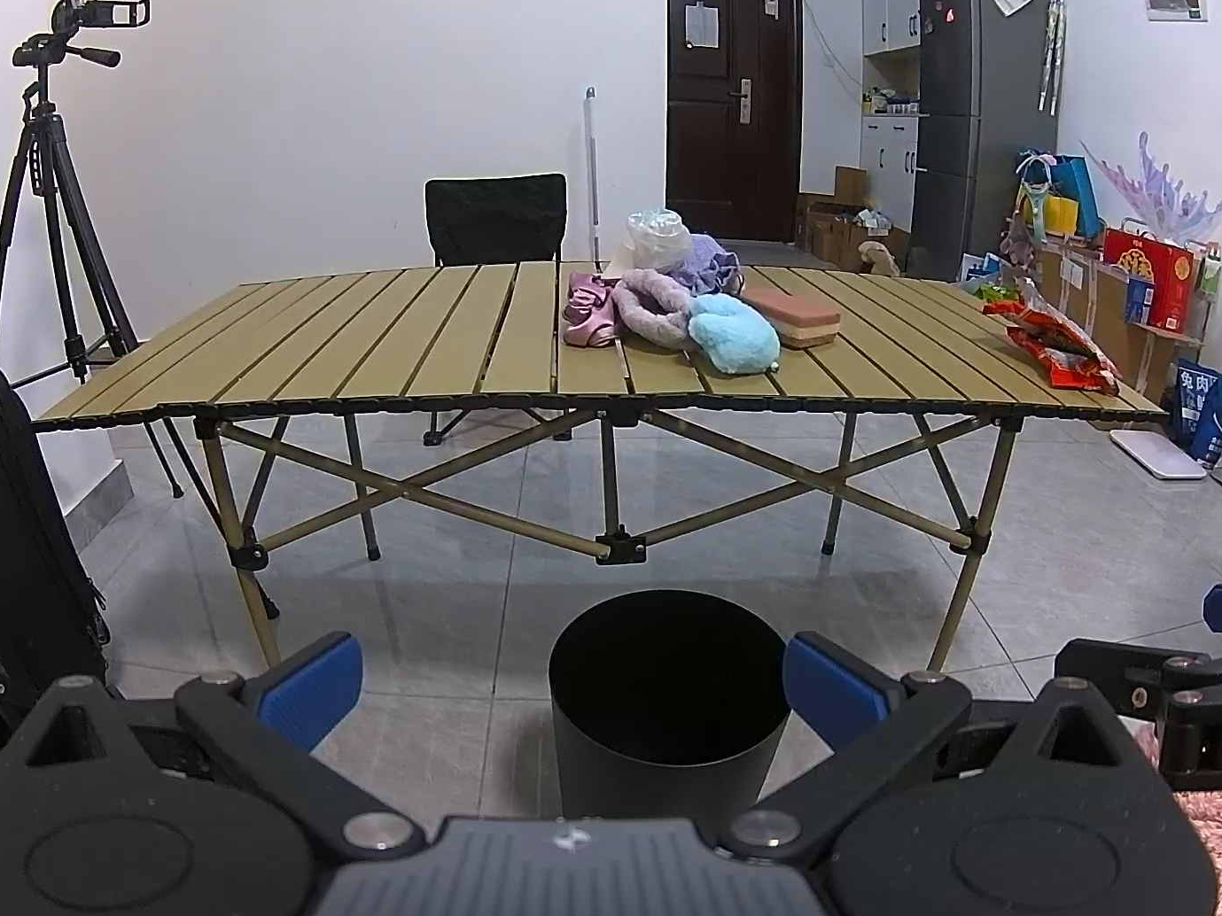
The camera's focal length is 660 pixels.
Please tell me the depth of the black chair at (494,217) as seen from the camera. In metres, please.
1.590 metres.

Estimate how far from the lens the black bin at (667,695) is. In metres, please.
0.692 metres.

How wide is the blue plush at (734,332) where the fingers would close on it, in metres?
0.086 metres.

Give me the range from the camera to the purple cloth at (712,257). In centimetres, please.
60.1 centimetres.

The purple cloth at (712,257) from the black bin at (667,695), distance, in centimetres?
45.9 centimetres.

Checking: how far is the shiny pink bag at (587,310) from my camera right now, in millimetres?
597 millimetres.

